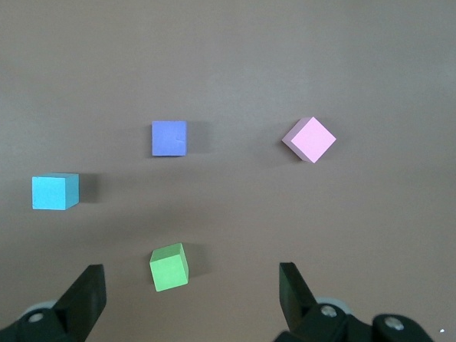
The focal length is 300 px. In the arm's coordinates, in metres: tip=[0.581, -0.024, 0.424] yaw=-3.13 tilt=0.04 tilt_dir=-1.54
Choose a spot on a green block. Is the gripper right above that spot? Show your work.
Green block: pixel (168, 265)
Spot straight below the gripper: (205, 172)
Error right in the picture ≈ -0.067 m
Error up in the picture ≈ -0.157 m
Picture right, in the arm's axes = (cos(yaw), sin(yaw)) = (cos(-3.13), sin(-3.13)) = (-1.000, -0.012)
Picture up, in the arm's axes = (-sin(yaw), cos(yaw)) = (0.012, -1.000)
Move = error right * picture right + error up * picture up = -0.067 * (-1.000, -0.012) + (-0.157) * (0.012, -1.000) = (0.065, 0.158) m
Goal = tip + move = (0.581, -0.024) + (0.065, 0.158) = (0.646, 0.134) m
Distance to move = sqrt(0.065^2 + 0.158^2) = 0.171 m
Lined up (within 0.02 m)? 0.171 >= 0.02, so no
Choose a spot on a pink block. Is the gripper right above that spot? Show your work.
Pink block: pixel (308, 139)
Spot straight below the gripper: (205, 172)
Error right in the picture ≈ 0.188 m
Error up in the picture ≈ 0.064 m
Picture right, in the arm's axes = (cos(yaw), sin(yaw)) = (cos(-3.13), sin(-3.13)) = (-1.000, -0.012)
Picture up, in the arm's axes = (-sin(yaw), cos(yaw)) = (0.012, -1.000)
Move = error right * picture right + error up * picture up = 0.188 * (-1.000, -0.012) + 0.064 * (0.012, -1.000) = (-0.187, -0.066) m
Goal = tip + move = (0.581, -0.024) + (-0.187, -0.066) = (0.394, -0.090) m
Distance to move = sqrt((-0.187)^2 + (-0.066)^2) = 0.198 m
Lined up (within 0.02 m)? 0.198 >= 0.02, so no
